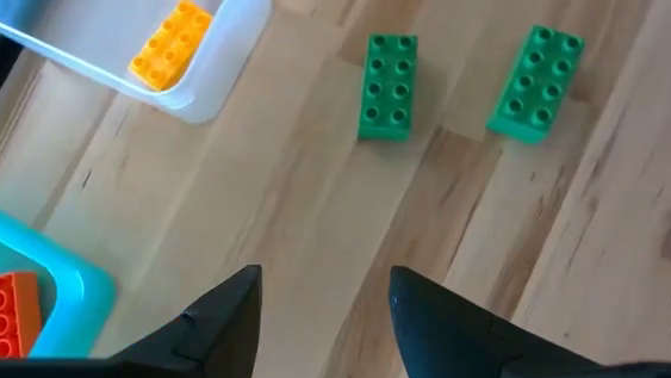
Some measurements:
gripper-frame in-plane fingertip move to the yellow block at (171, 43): Left: 0.10 meters, up: 0.08 meters.
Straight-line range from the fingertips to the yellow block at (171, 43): 0.23 meters.
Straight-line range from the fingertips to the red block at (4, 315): 0.25 meters.
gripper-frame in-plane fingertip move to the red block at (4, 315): Left: 0.20 meters, down: 0.09 meters.
